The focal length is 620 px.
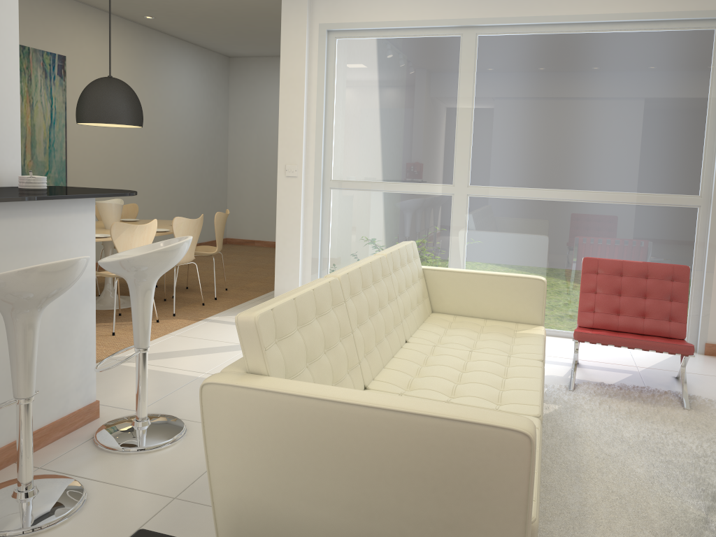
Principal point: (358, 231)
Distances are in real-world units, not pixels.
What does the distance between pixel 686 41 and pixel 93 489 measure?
5.08 meters

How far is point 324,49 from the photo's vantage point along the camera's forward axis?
18.8 feet

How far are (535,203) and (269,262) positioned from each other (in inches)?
181

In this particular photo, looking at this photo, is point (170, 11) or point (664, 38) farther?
point (170, 11)

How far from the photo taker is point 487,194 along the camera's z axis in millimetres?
5454

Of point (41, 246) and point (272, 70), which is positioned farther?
point (272, 70)

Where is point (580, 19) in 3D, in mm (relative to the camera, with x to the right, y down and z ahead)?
(1820, -1733, 5058)

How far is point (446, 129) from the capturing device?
552 cm

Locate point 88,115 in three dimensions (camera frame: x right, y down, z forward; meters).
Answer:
(-2.43, -1.05, 5.58)

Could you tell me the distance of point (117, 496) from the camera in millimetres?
2555

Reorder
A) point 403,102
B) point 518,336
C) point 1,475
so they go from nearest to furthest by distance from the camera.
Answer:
point 1,475
point 518,336
point 403,102

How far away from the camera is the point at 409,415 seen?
1667 mm

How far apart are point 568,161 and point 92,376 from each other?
13.1 ft

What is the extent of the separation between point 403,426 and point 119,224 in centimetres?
381

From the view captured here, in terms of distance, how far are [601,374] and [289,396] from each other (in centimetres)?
330

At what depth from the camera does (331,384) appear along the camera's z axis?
2.35m

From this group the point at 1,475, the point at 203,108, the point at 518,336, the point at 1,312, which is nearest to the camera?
the point at 1,312

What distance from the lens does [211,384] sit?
1.84m

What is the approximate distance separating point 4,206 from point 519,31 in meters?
4.20

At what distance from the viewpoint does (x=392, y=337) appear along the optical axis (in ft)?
10.4

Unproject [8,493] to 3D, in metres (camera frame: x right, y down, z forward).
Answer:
(-1.39, 1.04, 2.45)

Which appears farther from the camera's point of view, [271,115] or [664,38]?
[271,115]

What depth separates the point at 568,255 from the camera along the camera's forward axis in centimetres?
531
